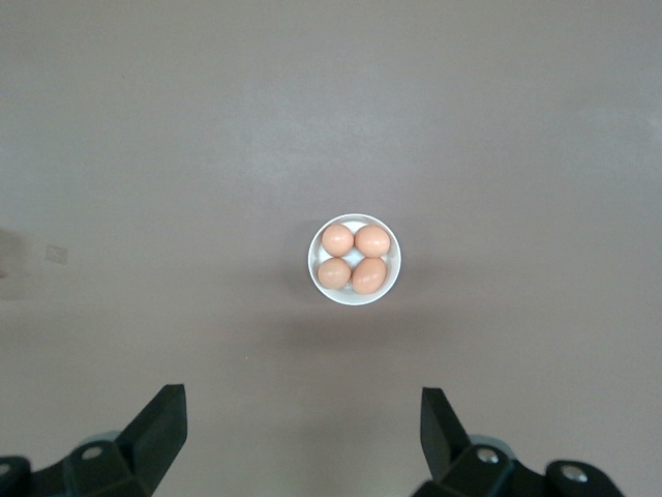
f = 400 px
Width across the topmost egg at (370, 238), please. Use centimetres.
That'd be about 4.4 cm.
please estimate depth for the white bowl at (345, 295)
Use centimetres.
Looks like 53.4 cm.
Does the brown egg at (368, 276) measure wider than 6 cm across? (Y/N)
N.
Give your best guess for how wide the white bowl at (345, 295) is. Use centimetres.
Somewhere near 12.1 cm.
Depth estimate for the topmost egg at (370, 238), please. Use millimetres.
It's about 512 mm away.
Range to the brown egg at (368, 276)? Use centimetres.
About 51.7 cm.
